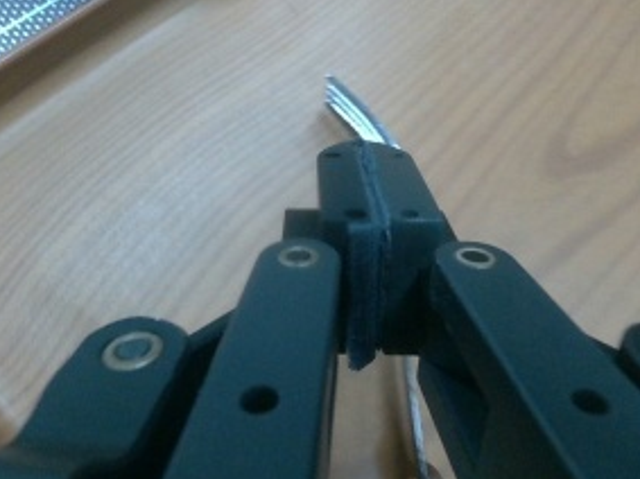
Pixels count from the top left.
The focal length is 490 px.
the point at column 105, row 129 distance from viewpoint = 128 mm
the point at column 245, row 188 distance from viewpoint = 134 mm
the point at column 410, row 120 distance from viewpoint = 148 mm
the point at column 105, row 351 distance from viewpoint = 63 mm
